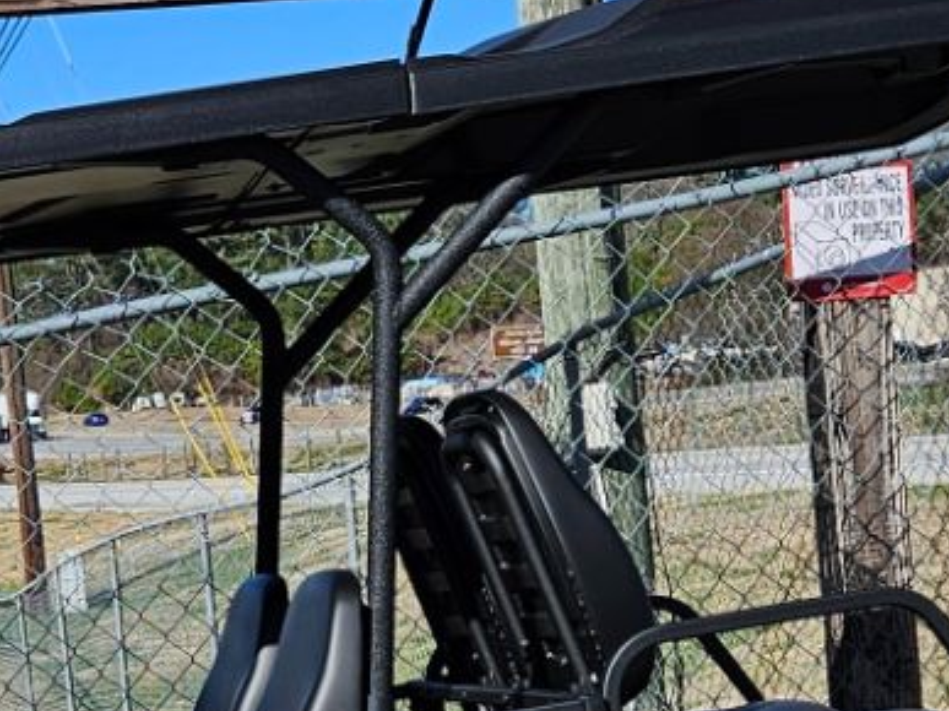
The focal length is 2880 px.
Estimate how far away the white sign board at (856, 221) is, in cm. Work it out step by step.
Edges: (856, 161), (856, 300)
True size ≈ 28.6 cm
Size in the image = 300 - 161 = 139 px
Depth = focal length · true size / size in the image = 2880 · 28.6 / 139 = 592.6 cm
